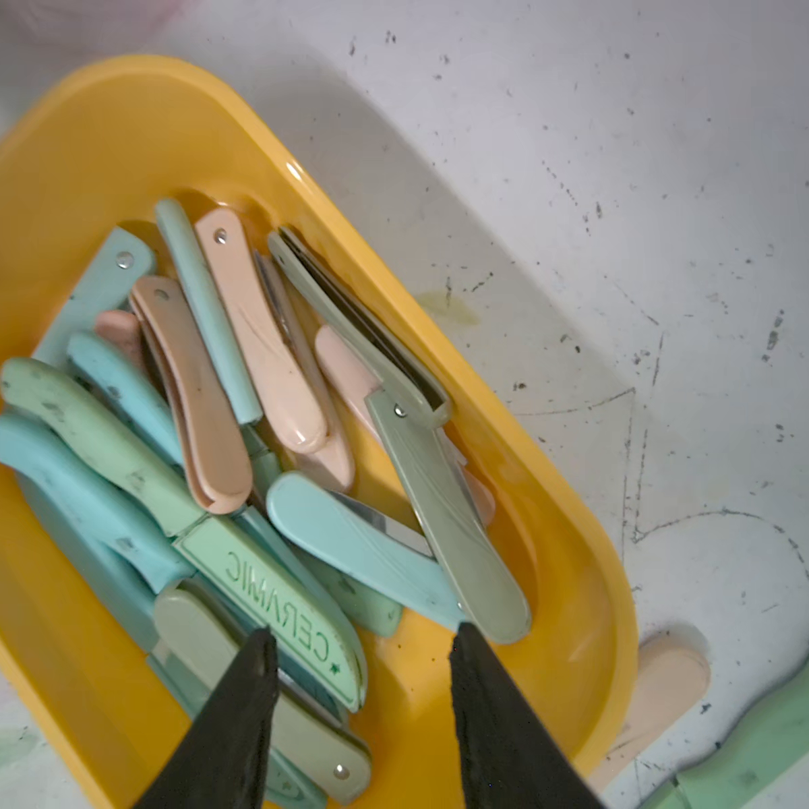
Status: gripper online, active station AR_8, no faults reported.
Q: Is the peach knife located at column 660, row 685 higher or lower than the gripper's aim point in the wrist camera, and by what distance, in cm? Format: JSON Positive means up.
A: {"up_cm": -7.8}
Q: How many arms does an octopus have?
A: An octopus has eight arms.
Q: How much lateral travel brings the tool tip in line with the green knife located at column 787, row 714, in cm? Format: JSON Count left as positive.
A: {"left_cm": -15.7}
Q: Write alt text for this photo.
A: Pastel-coloured knives piled in a yellow bin beneath a dark gripper.
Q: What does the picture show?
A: A yellow bin holds a pile of folding and sheathed knives in pastel green, blue and peach, on a scuffed white surface, with dark gripper fingers at the bottom edge.
Q: Does aligning the hand with the peach knife located at column 660, row 685 involve moving right? Format: JSON
A: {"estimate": true}
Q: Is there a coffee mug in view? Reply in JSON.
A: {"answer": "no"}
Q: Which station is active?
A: The active station is AR_8.
